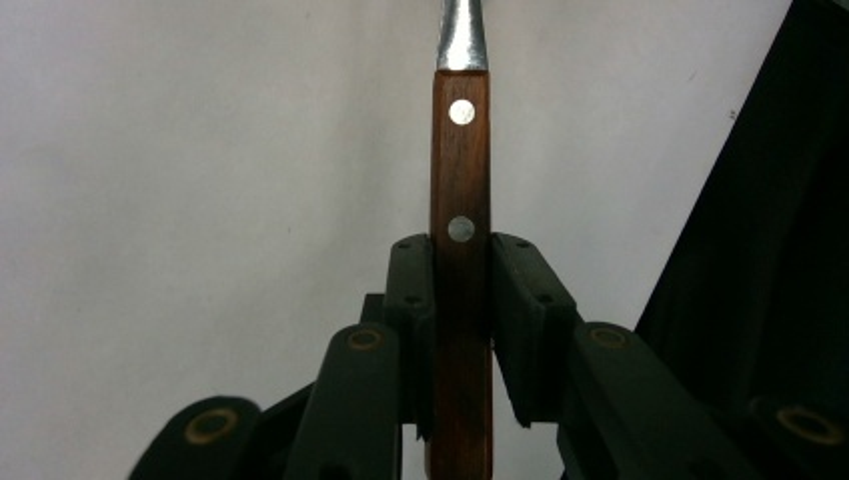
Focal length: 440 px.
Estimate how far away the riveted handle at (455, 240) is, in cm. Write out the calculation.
True size: about 1.1 cm
Edges: (431, 240), (487, 240)
Size in the image = 487 - 431 = 56 px
Distance = focal length * true size / size in the image = 440 * 1.1 / 56 = 8.6 cm
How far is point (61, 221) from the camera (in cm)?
12.2
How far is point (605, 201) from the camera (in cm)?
14.9
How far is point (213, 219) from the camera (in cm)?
12.9
